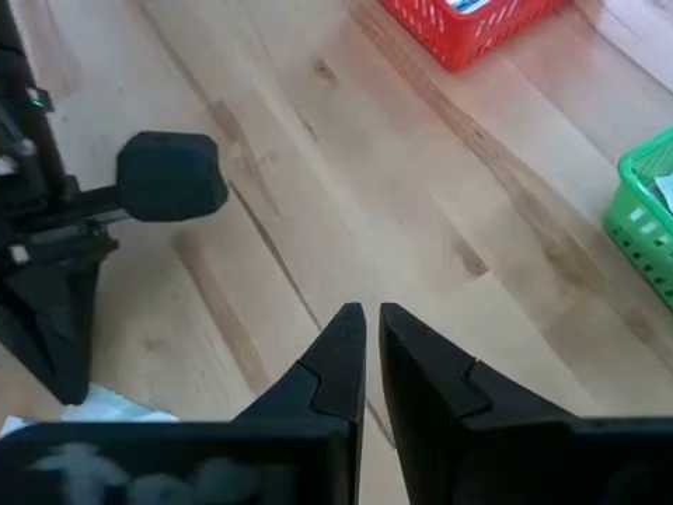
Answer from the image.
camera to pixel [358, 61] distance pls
Around 0.277 m
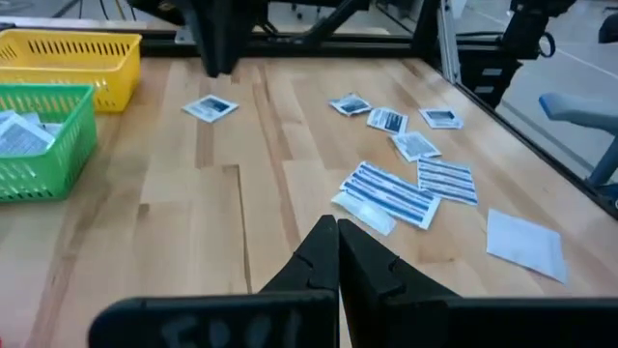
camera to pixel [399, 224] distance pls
Around 0.280 m
